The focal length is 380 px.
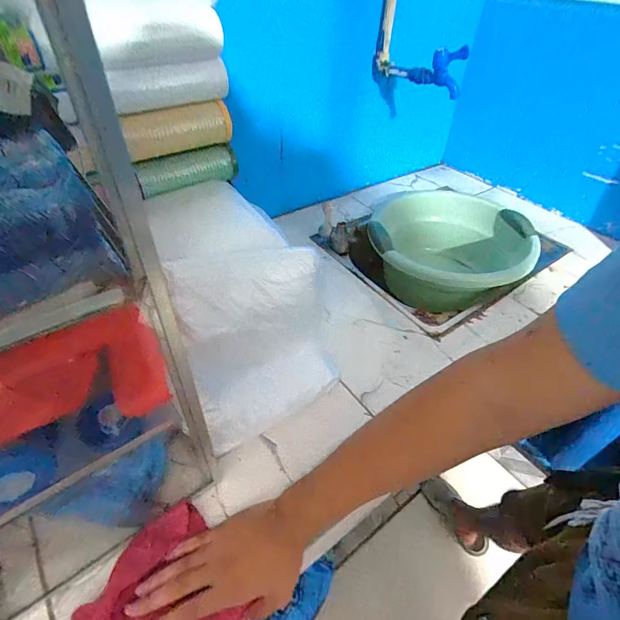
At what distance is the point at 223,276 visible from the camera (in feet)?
1.568

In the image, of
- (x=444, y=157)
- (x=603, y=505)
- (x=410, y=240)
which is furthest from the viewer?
(x=444, y=157)

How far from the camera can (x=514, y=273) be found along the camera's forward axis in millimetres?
745

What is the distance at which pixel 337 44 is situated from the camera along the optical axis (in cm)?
78.0

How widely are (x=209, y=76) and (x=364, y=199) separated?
1.729ft

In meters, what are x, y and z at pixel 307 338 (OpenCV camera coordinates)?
(-0.004, 0.043, 0.567)

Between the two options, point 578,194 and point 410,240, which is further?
point 578,194

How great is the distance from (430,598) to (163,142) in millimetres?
1298

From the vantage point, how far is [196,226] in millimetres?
512

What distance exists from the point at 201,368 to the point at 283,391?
11.7 centimetres

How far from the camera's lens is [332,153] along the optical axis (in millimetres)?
1133

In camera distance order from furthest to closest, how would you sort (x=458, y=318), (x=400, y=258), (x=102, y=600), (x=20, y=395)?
(x=400, y=258) > (x=458, y=318) > (x=102, y=600) > (x=20, y=395)

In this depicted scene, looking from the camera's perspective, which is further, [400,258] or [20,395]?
[400,258]

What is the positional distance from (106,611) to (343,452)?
0.268 metres

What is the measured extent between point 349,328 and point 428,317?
0.532ft

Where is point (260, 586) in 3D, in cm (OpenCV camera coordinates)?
(-4.9, 27.3, 37.3)

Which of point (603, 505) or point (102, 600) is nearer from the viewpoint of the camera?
point (102, 600)

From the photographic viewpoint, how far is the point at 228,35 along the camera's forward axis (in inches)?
30.14

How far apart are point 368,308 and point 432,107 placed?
1.772ft

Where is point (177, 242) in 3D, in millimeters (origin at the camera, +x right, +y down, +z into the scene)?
(-166, -85, 473)

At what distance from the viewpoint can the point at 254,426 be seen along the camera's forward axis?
49.6 centimetres

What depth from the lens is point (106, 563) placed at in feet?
1.257

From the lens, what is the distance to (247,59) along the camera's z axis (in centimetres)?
83.3
